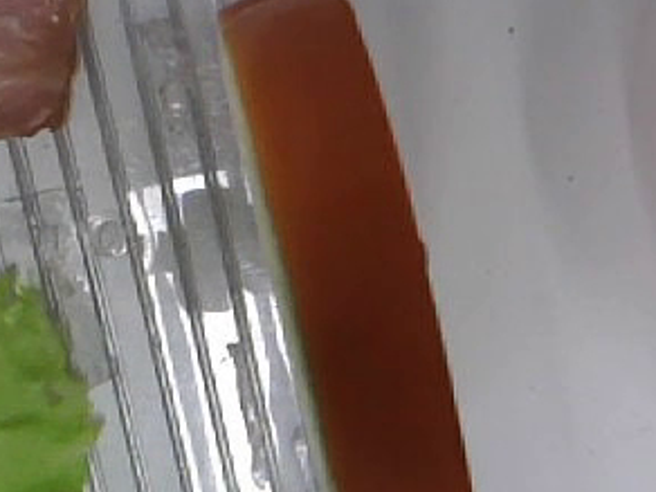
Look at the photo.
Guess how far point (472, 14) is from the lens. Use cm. about 27.3 centimetres
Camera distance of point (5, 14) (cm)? about 26.8 centimetres
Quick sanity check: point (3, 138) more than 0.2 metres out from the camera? yes
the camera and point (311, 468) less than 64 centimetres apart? yes
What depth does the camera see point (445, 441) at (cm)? about 14.5 centimetres
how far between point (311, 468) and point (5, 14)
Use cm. about 13.2 centimetres
